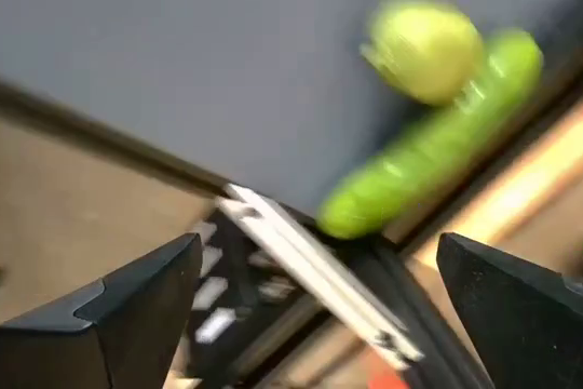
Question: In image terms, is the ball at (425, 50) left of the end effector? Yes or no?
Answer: no

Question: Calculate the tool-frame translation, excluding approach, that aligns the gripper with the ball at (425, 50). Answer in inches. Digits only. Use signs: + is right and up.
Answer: 2.1, 2.5

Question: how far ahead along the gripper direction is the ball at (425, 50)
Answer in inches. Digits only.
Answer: 3.6

